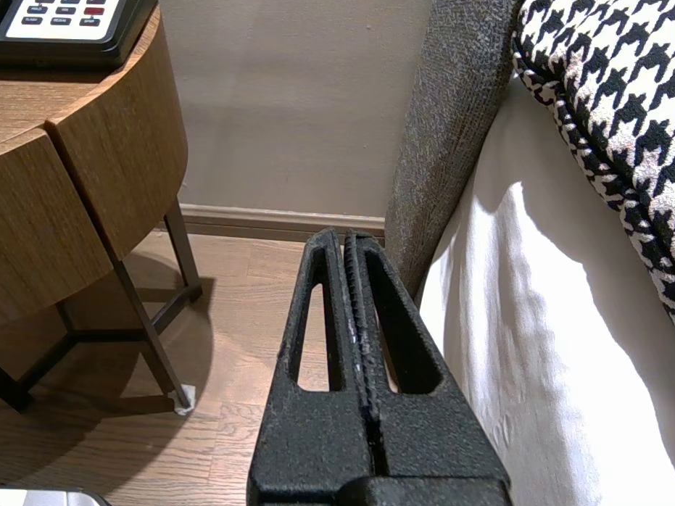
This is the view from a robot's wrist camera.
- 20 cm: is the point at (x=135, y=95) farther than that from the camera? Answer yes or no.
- Yes
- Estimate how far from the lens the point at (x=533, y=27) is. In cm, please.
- Close to 33.3 cm.
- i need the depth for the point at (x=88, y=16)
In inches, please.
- The camera is 13.7 in from the point at (x=88, y=16).
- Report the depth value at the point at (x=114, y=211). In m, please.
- About 0.402 m from the camera.
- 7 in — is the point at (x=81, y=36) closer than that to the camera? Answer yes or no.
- No
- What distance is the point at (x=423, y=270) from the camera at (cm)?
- Around 62.0 cm.
